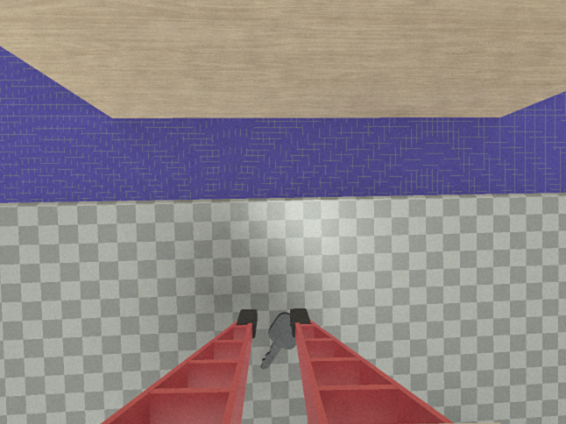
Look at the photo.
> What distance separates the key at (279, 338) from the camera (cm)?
about 20.3 centimeters
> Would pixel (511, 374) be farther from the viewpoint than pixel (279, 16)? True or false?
false
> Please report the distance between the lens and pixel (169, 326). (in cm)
about 20.1 centimeters
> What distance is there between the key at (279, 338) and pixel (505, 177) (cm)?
about 127.5 centimeters
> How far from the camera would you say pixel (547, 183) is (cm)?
about 113.1 centimeters
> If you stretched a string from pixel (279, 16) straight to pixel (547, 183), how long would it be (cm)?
about 122.9 centimeters
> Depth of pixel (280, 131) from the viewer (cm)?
about 105.1 centimeters
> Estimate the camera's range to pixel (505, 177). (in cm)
about 111.8 centimeters
